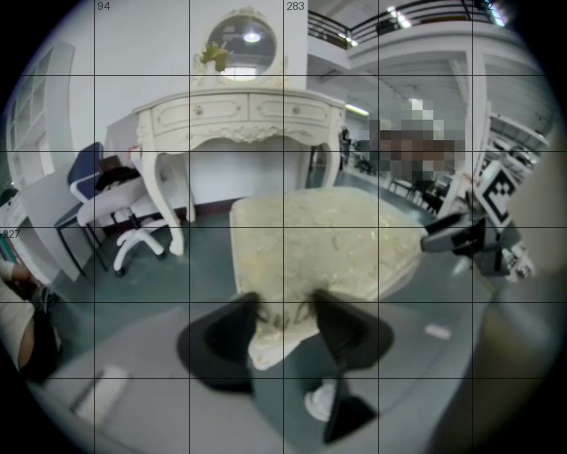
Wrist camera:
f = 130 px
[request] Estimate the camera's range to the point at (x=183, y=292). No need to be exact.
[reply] About 0.47 m.
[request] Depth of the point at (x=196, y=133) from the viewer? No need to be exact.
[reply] About 0.40 m.
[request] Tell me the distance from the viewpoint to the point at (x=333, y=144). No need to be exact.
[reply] About 0.60 m.
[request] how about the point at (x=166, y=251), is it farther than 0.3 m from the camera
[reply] Yes.
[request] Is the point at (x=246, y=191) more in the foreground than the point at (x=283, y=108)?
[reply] No.
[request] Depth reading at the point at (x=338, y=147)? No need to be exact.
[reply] About 0.61 m.
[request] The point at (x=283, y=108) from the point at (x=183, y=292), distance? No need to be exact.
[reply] About 0.89 m.
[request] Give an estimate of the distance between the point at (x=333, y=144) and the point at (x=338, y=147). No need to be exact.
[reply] About 0.04 m.
